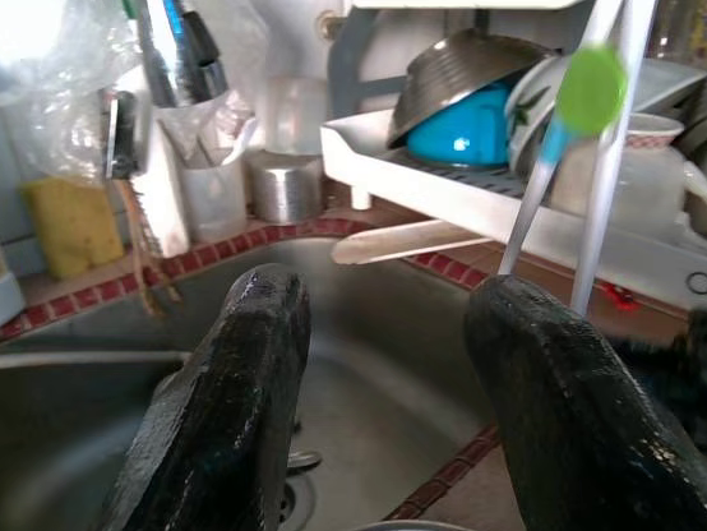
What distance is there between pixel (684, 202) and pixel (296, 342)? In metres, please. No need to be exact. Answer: That's roughly 0.38 m.
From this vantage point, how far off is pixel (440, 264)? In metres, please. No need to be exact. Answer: 0.49 m.
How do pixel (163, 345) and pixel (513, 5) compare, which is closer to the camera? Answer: Pixel (513, 5).
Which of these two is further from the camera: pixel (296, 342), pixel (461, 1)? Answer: Pixel (461, 1), by depth.
